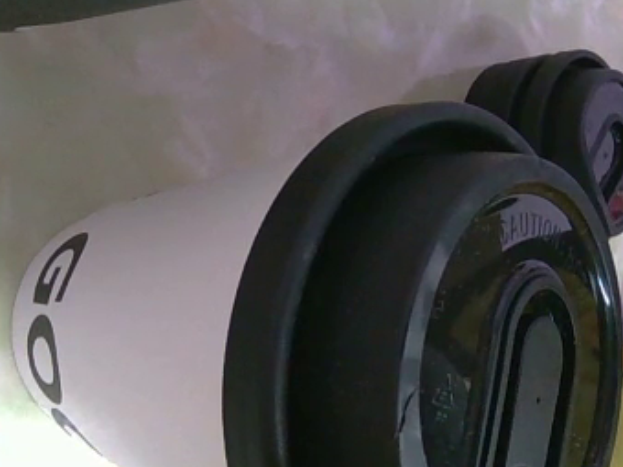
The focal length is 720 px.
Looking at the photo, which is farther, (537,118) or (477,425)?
(537,118)

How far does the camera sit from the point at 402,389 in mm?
86

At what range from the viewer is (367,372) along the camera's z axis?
88 millimetres

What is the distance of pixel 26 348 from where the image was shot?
168 mm

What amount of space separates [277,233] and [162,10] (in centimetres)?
13.2

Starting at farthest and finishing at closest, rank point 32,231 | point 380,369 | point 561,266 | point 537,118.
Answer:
point 537,118 > point 32,231 > point 561,266 > point 380,369

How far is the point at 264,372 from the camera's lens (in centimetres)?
9.0

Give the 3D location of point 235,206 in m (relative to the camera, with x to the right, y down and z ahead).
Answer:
(-0.012, -0.004, 0.115)

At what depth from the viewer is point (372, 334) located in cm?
8.9

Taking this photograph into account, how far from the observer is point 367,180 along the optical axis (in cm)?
10.5

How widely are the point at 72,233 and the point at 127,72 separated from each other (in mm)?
51

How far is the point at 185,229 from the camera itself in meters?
0.122

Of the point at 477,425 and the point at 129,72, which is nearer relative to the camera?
the point at 477,425

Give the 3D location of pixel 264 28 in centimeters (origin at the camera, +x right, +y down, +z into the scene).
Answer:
(-1.4, -6.4, 23.3)

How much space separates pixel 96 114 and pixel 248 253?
11.1 centimetres

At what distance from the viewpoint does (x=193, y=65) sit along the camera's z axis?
0.214 metres

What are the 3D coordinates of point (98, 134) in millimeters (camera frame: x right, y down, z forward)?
(-55, -25, 193)

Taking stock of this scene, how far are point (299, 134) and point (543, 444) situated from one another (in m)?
0.151

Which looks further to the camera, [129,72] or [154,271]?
[129,72]

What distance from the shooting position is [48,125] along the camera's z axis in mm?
184

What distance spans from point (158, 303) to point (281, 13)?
5.75 inches

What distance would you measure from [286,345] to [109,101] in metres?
0.126

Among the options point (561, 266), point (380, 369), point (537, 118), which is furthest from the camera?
point (537, 118)
